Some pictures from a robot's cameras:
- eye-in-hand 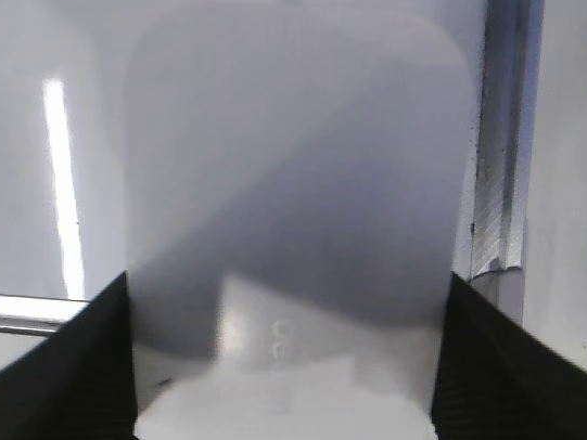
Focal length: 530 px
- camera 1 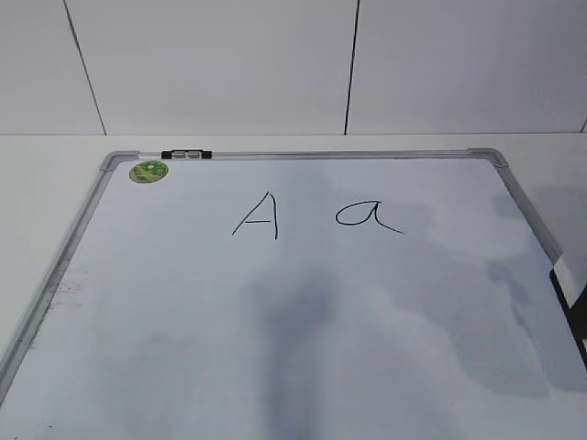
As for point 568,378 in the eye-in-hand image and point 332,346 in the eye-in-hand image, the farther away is point 332,346 in the eye-in-hand image.
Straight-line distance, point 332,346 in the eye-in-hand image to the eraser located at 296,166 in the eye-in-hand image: 3.7 cm.
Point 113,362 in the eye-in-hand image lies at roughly 9.3 cm from the camera.
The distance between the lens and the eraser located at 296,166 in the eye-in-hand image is 9.5 cm.
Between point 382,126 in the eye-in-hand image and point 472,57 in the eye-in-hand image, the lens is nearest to point 382,126 in the eye-in-hand image.
